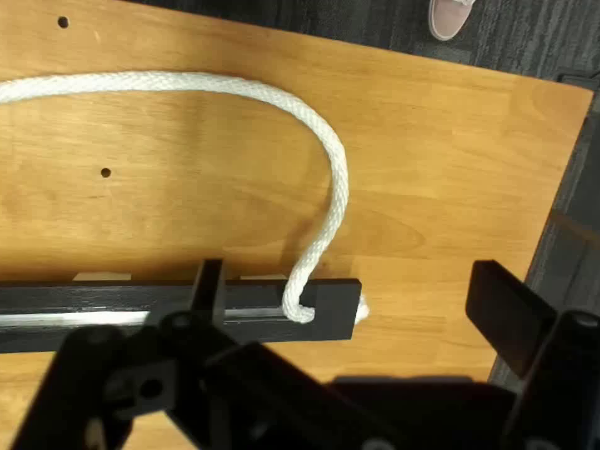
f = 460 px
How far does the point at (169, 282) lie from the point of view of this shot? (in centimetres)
43.1 centimetres

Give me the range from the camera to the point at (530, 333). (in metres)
0.132 metres

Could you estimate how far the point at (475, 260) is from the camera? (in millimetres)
579 millimetres

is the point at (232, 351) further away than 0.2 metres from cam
nope

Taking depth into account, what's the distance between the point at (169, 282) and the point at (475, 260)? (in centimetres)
37.0 centimetres

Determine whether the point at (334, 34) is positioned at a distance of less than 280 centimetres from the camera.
yep

